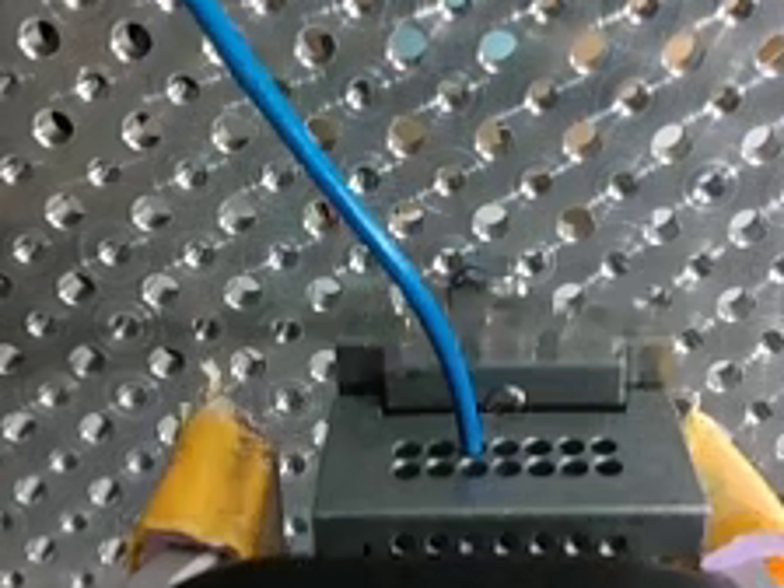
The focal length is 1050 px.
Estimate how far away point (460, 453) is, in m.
0.12
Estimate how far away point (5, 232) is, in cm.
25.2
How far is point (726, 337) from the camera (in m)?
0.26
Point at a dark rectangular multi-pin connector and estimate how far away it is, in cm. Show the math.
Location: (579, 488)
Edges: (327, 451), (688, 455)
Size in pixels = √((688 − 327)² + (455 − 451)²) = 361 px
True size ≈ 4.1 cm
Distance = focal length × true size / size in pixels = 1050 × 4.1 / 361 = 11.9 cm
